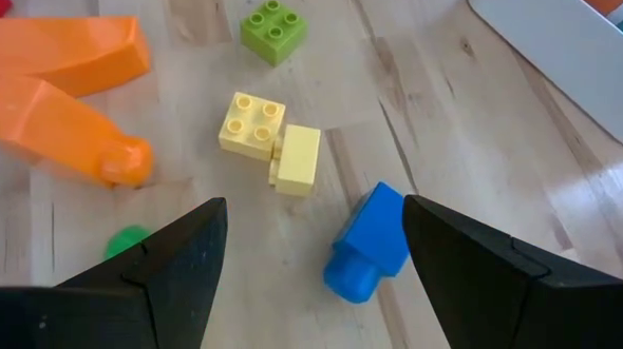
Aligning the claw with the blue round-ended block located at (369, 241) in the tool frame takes 2.8 cm to the right and 4.3 cm down.
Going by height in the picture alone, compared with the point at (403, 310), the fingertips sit higher.
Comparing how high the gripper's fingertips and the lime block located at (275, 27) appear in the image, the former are lower.
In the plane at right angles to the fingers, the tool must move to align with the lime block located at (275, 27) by 2.1 cm to the left and 5.6 cm up.
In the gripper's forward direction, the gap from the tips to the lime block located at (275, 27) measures 14.1 cm.
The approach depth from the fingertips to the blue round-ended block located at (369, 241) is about 4.9 cm.
